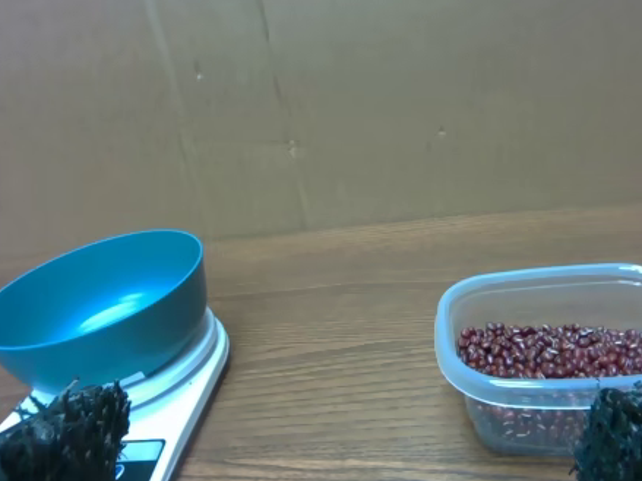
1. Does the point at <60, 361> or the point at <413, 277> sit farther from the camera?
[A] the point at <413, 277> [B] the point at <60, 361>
A
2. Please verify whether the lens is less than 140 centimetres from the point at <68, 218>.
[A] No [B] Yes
B
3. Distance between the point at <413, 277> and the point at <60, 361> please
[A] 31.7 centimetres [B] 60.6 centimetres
A
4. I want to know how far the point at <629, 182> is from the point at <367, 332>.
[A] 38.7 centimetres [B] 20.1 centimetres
A
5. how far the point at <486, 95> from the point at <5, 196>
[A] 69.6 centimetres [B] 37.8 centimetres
A
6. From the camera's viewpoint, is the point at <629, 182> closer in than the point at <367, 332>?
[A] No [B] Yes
A
